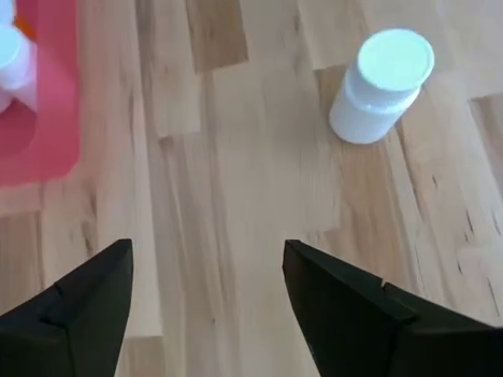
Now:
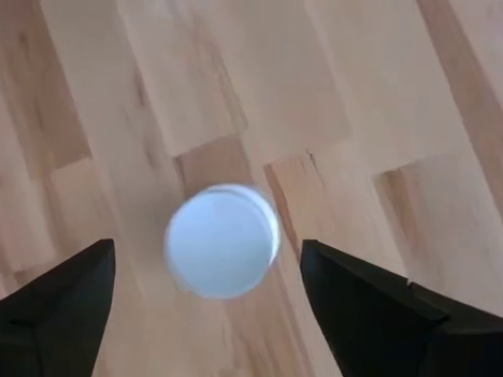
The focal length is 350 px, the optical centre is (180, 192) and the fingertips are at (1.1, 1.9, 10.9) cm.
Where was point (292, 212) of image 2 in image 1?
[404, 120]
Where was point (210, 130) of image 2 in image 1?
[346, 56]
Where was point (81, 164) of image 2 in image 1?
[238, 67]
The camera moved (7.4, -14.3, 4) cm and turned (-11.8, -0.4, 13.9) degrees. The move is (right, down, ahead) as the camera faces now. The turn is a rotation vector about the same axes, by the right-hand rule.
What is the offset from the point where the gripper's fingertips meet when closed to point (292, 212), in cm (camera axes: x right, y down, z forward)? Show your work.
Match in image 1: (404, 120)
Lens distortion: small
Without the rotation = (404, 120) rotated by (11.8, 0.4, -13.9) degrees = (391, -18)
Parallax in y = -18 − 212 = -230 px
Pixels from centre = -18 − 192 = -210 px
Depth = (focal length × move down − pixels from centre × move ahead) / parallax = (350 × (-14.3) − (-210) × 4) / (-230) = (-5005 − (-840)) / (-230) = -4165 / (-230) = 18.1 cm
Right of the camera = (x − centre x) × depth / focal length = (292 − 180) × 18.1 / 350 = 5.8 cm
Down from the camera = (y − centre y) × depth / focal length = (212 − 192) × 18.1 / 350 = 1.0 cm
From the fingertips = (right, down, depth) − fingertips = (5.8, 1.0, 18.1) − (1.1, 1.9, 10.9) = (4.7, -0.9, 7.2) cm
Between the fingers? no
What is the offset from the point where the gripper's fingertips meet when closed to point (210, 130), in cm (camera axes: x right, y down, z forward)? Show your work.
Match in image 1: (346, 56)
Lens distortion: small
Without the rotation = (346, 56) rotated by (11.8, 0.4, -13.9) degrees = (318, -79)
Parallax in y = -79 − 130 = -209 px
Pixels from centre = -79 − 192 = -271 px
Depth = (focal length × move down − pixels from centre × move ahead) / parallax = (350 × (-14.3) − (-271) × 4) / (-209) = (-5005 − (-1084)) / (-209) = -3921 / (-209) = 18.8 cm
Right of the camera = (x − centre x) × depth / focal length = (210 − 180) × 18.8 / 350 = 1.6 cm
Down from the camera = (y − centre y) × depth / focal length = (130 − 192) × 18.8 / 350 = -3.3 cm
From the fingertips = (right, down, depth) − fingertips = (1.6, -3.3, 18.8) − (1.1, 1.9, 10.9) = (0.5, -5.2, 7.9) cm
Between the fingers? no
